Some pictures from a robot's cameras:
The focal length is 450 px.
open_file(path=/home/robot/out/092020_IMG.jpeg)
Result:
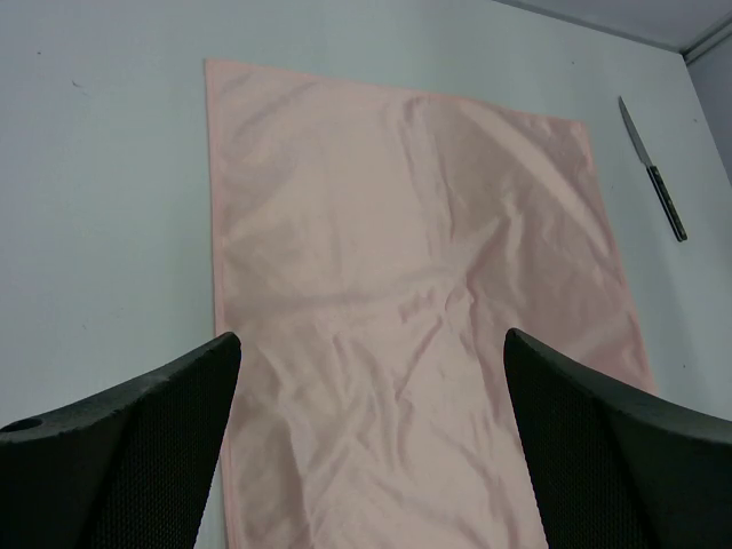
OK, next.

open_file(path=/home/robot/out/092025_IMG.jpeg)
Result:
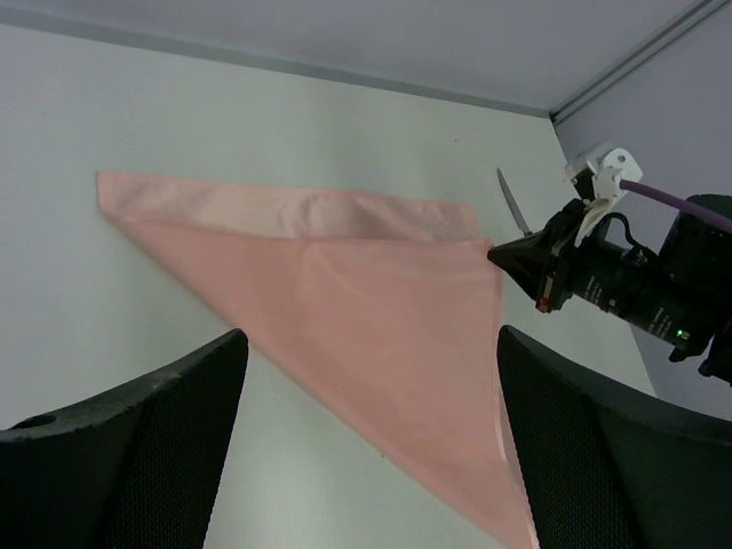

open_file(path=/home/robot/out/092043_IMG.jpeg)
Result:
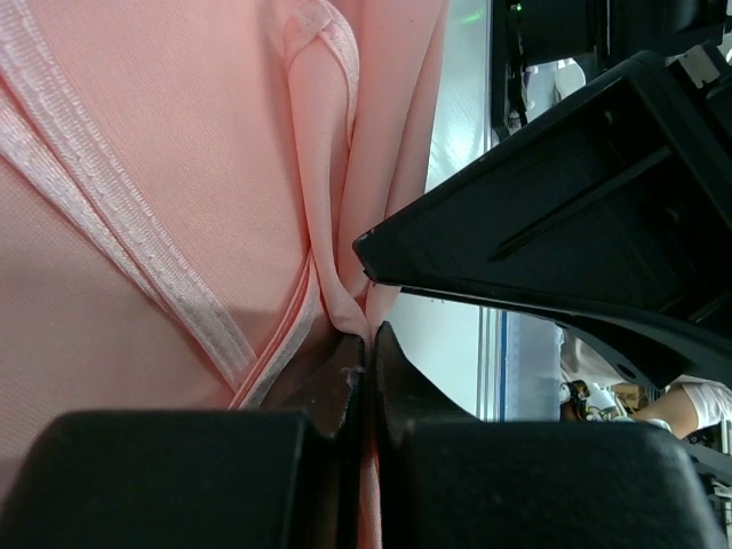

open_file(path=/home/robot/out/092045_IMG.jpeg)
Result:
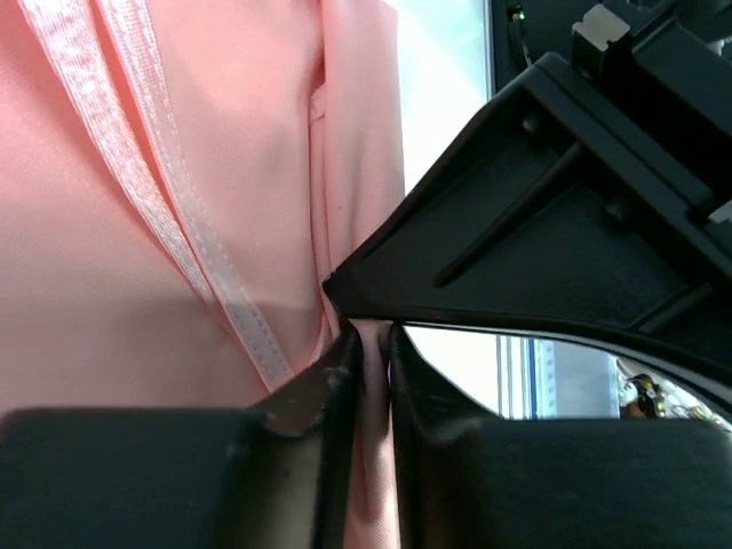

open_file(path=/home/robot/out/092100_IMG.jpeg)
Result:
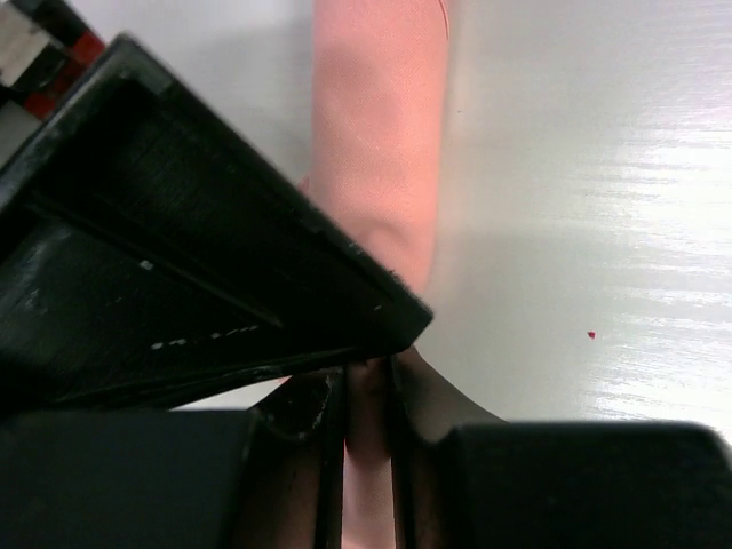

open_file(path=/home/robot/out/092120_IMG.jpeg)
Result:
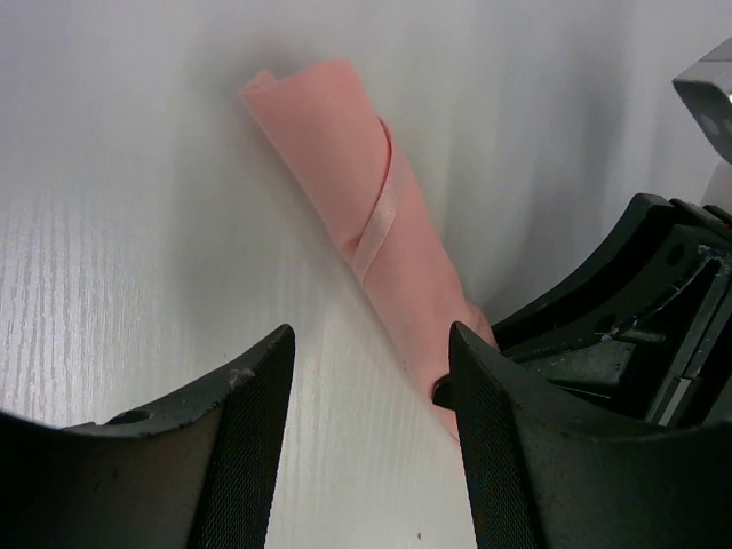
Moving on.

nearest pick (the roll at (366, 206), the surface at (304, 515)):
The roll at (366, 206).
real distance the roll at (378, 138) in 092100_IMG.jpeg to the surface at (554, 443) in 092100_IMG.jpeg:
10.6 cm.
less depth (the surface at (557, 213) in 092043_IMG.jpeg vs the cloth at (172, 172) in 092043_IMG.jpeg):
The cloth at (172, 172) in 092043_IMG.jpeg.
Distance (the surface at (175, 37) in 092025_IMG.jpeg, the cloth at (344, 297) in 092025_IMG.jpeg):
36.7 cm.
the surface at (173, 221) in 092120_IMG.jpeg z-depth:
17.0 cm.
